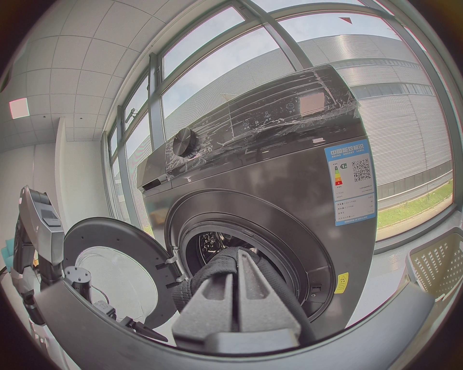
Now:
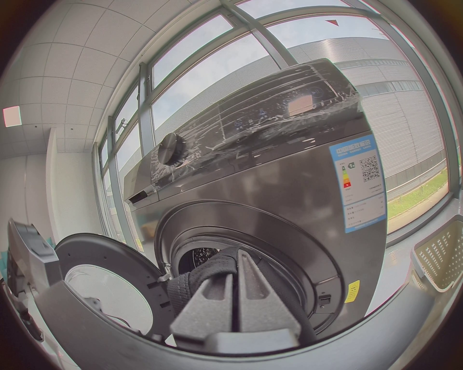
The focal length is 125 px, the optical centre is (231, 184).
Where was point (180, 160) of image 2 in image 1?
[194, 152]
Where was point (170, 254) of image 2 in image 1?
[178, 238]
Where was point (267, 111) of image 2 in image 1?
[272, 114]
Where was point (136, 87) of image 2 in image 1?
[146, 77]
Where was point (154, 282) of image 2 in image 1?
[162, 264]
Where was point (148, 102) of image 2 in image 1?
[158, 93]
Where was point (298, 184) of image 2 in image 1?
[295, 180]
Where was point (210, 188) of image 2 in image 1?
[219, 179]
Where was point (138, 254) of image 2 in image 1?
[149, 237]
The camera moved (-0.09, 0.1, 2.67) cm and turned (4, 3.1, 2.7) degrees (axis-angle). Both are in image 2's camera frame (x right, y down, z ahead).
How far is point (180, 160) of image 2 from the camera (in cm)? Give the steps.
Match in image 1: (194, 152)
Lens distortion: small
Without the rotation = (194, 152) rotated by (-4, -3.1, -2.7) degrees = (186, 163)
Shift in x = 186 - 180 = 6 px, too small to triangulate
Depth ≈ 19.6 cm
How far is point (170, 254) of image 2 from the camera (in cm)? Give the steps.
Match in image 1: (178, 238)
Lens distortion: too large to triangulate
Depth ≈ 27.2 cm
